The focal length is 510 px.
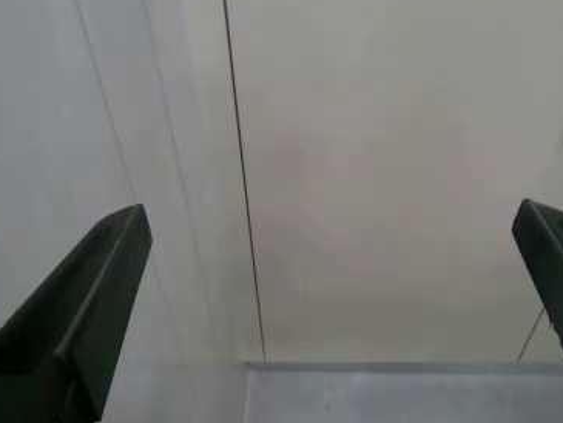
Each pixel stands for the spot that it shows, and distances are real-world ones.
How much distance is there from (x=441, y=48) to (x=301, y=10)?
0.409ft

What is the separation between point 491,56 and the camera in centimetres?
43.9

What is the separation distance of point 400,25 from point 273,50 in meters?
0.107

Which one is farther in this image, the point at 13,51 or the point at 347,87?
the point at 347,87

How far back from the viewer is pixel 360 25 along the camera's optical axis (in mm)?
421

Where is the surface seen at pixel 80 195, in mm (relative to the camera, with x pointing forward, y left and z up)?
(252, 99, 8)

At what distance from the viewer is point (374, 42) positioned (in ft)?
1.415

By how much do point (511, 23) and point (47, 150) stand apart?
1.232 ft

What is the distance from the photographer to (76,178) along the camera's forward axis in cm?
24.8

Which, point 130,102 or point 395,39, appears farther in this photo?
point 395,39

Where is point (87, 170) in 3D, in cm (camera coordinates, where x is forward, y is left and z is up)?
(25.9, 9.8, 2.0)

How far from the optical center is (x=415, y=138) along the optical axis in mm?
495

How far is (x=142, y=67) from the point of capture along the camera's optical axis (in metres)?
0.325

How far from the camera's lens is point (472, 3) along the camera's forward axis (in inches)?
16.12

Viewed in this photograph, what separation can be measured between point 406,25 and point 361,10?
0.131ft

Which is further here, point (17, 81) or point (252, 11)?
point (252, 11)

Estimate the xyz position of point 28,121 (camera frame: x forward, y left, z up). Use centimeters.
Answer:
(20.8, 10.2, 3.6)

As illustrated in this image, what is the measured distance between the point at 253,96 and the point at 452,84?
180 mm

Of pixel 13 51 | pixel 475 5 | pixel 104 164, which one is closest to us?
pixel 13 51

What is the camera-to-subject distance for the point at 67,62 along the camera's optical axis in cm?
23.3

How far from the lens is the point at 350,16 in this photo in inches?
16.40

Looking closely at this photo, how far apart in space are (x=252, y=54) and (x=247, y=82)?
2.7 cm

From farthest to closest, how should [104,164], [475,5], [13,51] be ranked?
[475,5], [104,164], [13,51]
